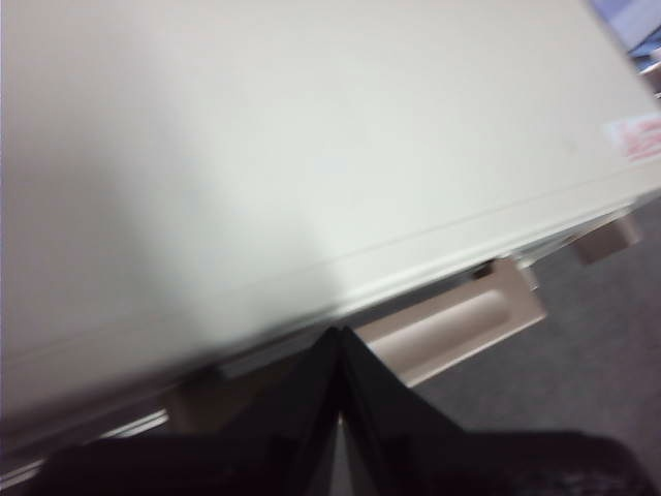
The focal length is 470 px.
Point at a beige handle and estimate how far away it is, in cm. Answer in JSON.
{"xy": [454, 324], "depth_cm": 15.2}
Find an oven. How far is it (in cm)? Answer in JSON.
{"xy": [310, 155], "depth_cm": 14.3}
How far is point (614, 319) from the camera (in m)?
0.468
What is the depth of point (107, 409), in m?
0.115
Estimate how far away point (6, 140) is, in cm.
11.1
